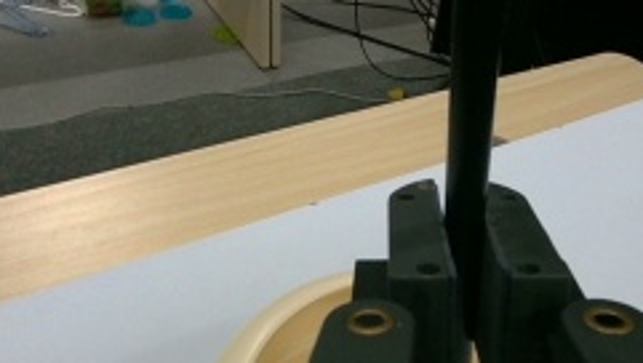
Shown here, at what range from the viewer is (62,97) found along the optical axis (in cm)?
156.2

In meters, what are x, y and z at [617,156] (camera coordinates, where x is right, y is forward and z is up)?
(0.207, 0.380, 0.018)

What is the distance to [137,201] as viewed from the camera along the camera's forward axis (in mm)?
360

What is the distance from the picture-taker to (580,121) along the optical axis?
412 mm

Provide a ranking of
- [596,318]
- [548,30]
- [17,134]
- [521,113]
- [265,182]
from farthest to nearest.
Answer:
[17,134] > [548,30] > [521,113] > [265,182] > [596,318]

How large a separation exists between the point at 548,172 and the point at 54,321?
288mm

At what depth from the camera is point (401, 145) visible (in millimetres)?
413

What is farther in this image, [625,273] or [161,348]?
[625,273]

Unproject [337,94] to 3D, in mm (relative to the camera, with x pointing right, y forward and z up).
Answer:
(50, 1640, 243)

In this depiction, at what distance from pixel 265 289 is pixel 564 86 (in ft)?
1.12

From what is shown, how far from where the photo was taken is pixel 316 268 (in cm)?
29.5

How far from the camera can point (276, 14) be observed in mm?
1608

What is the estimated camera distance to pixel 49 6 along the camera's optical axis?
1.94 m

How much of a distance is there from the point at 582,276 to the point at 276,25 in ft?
4.71

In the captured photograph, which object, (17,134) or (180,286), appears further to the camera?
(17,134)

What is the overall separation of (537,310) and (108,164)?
54.63 inches

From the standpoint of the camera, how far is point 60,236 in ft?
1.10

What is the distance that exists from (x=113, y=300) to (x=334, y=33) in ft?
5.70

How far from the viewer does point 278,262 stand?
0.30m

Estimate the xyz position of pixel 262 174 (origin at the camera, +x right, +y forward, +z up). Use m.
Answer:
(-0.036, 0.383, 0.004)

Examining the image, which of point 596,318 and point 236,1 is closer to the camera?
point 596,318

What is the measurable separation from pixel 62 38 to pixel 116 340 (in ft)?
5.67

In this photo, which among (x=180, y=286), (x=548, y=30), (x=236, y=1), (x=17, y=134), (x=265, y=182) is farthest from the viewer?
(x=236, y=1)
